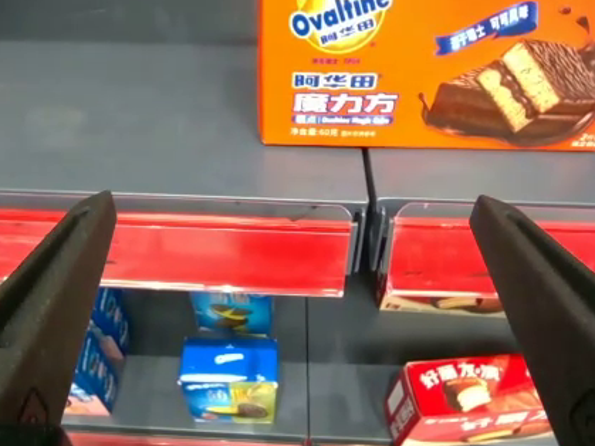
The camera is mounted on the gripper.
**How far from the point at (311, 439) is the point at (428, 210) (cm)? Roughly is fine. Answer in a sentence.**
That's roughly 42 centimeters.

**Using depth, how far is the point at (540, 307) from the point at (594, 394) (cm)? Roughly is fine. Answer in a sentence.**
It comes to 2 centimeters.

**Need to know if the point at (226, 91) is further from the camera than the point at (227, 203). Yes or no?**
Yes

